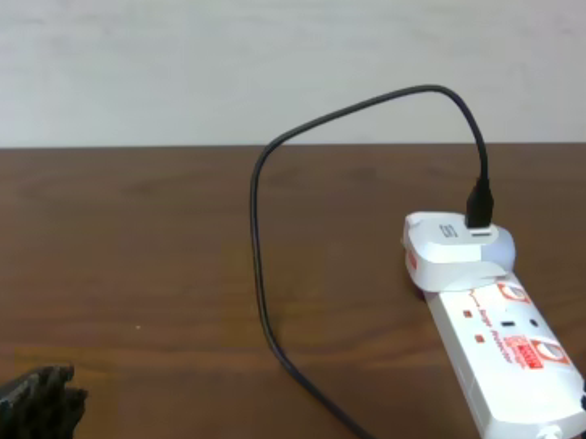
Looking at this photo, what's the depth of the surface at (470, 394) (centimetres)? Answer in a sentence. It's 28.9 cm away.
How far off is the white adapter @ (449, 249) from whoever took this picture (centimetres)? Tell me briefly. 33.7 cm, roughly.
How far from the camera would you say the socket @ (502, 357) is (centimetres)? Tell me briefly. About 29.2 cm.
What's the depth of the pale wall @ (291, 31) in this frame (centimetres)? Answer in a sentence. It's about 55.9 cm away.
